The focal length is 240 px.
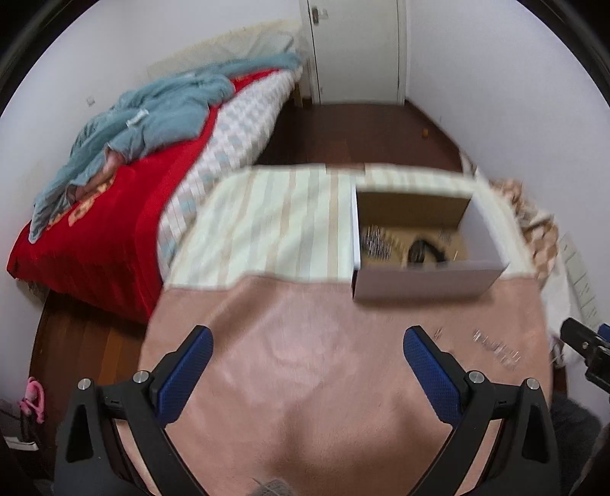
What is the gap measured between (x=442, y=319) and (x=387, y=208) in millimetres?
160

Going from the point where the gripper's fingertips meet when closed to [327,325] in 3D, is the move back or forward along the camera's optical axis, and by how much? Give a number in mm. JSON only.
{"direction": "forward", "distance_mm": 122}

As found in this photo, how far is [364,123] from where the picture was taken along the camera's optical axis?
155.1 cm

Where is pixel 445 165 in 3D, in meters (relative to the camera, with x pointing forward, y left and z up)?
(1.173, -0.853, 0.578)

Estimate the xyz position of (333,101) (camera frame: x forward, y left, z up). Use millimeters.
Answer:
(1926, -266, 1560)

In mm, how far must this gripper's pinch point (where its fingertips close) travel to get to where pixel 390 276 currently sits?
119

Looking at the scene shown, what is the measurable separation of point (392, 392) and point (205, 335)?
0.198 meters

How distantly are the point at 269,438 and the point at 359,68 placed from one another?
8.079 feet

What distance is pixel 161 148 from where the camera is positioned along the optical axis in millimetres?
515

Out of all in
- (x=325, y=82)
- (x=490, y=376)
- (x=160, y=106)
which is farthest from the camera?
(x=325, y=82)

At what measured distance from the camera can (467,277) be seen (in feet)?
0.684

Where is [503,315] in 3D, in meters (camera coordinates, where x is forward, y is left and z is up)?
(0.221, -0.261, -0.075)

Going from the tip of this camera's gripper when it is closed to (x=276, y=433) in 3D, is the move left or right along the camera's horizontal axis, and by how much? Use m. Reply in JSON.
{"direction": "left", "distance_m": 0.030}

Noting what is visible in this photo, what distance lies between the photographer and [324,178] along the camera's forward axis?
1.319 feet

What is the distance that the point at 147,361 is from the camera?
0.238 metres

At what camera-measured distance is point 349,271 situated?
29.1 cm

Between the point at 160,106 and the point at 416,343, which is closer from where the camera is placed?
the point at 416,343

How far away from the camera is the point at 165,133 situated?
0.497 m

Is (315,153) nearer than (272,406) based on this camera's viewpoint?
No

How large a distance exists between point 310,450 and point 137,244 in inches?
15.60

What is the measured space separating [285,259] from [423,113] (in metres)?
2.033

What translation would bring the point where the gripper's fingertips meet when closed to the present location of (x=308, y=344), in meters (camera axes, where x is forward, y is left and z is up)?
(0.112, -0.002, -0.058)

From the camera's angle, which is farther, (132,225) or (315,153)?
(315,153)

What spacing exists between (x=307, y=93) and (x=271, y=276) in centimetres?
226.9

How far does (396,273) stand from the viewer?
212 mm

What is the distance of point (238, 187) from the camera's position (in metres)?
0.415

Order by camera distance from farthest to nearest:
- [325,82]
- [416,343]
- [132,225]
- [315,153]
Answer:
[325,82]
[315,153]
[132,225]
[416,343]
